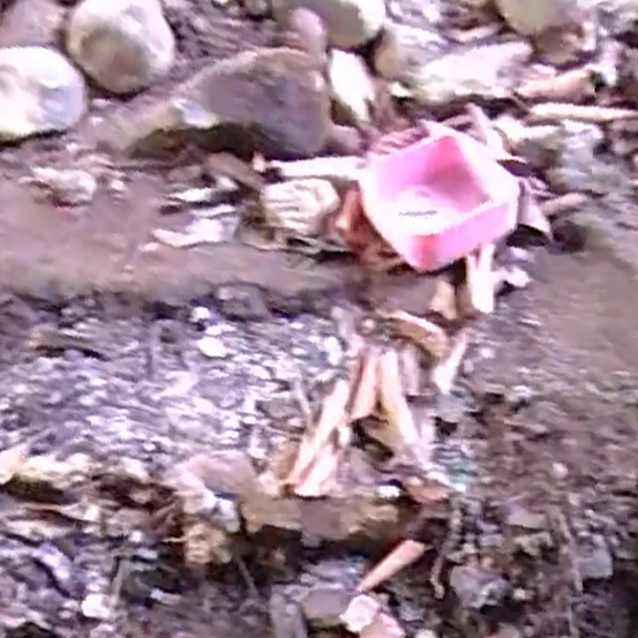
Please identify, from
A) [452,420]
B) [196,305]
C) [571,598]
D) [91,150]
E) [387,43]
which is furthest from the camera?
[387,43]

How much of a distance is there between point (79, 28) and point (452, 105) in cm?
41.2

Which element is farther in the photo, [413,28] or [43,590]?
[413,28]

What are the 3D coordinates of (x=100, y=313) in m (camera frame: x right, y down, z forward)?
(-0.197, -0.005, 0.779)

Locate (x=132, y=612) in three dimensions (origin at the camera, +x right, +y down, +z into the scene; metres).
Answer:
(-0.157, 0.246, 0.717)

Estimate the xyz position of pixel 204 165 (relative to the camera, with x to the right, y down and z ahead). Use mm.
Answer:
(-118, -159, 892)

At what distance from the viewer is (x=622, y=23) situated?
0.975 m

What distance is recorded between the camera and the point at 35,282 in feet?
2.571

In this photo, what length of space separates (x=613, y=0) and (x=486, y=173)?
0.322 m

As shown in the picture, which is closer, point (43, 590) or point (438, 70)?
point (43, 590)

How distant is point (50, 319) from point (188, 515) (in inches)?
8.79

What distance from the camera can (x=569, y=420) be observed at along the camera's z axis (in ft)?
2.161

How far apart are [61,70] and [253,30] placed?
8.61 inches

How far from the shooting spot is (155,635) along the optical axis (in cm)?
71.2

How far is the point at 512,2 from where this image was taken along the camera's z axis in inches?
40.69

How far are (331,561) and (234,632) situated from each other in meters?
0.100

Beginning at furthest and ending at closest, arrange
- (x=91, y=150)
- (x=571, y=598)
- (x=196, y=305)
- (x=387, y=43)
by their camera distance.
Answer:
(x=387, y=43) > (x=91, y=150) > (x=196, y=305) > (x=571, y=598)

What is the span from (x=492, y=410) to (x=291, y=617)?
23.8cm

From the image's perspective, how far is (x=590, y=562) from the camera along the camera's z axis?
622 mm

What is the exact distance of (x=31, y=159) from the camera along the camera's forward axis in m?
0.893

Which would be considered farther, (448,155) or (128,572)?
(448,155)

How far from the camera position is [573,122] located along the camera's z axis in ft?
2.917

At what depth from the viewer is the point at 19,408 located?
741mm
